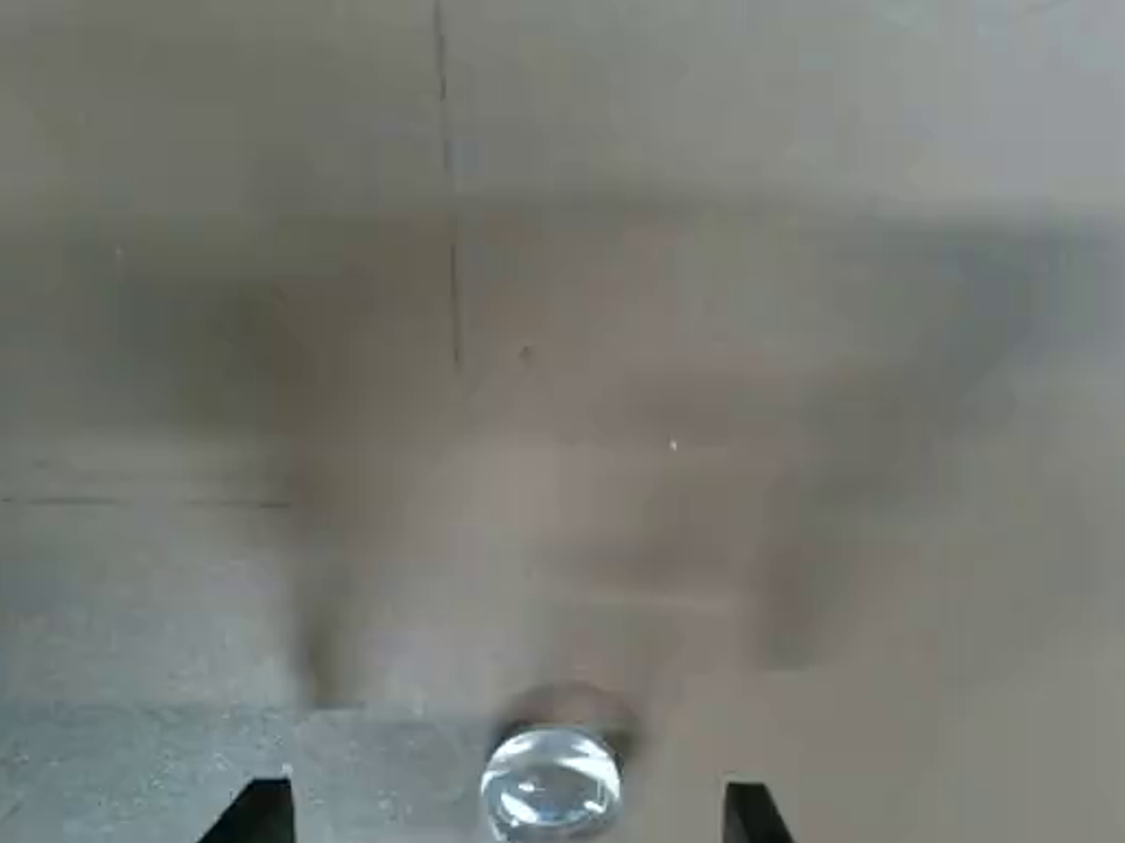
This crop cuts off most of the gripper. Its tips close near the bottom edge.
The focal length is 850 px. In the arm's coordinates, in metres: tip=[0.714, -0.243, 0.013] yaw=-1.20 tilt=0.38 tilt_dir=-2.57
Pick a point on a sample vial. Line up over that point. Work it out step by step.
Sample vial: pixel (548, 782)
Spot straight below the gripper: (511, 768)
Gap right in the image ≈ 0.007 m
Gap up in the image ≈ -0.004 m
Image right, in the arm's axes = (cos(yaw), sin(yaw)) = (cos(-1.20), sin(-1.20)) = (0.362, -0.932)
Image up, in the arm's axes = (-sin(yaw), cos(yaw)) = (0.932, 0.362)
Move = gap right · image right + gap up · image up = 0.007 · (0.362, -0.932) + (-0.004) · (0.932, 0.362) = (-0.001, -0.008) m
New position = tip + move = (0.714, -0.243) + (-0.001, -0.008) = (0.713, -0.251) m
Length of the move = √((-0.001)² + (-0.008)²) = 0.008 m
Already lined up (within 0.02 m)? 0.008 < 0.02, so yes
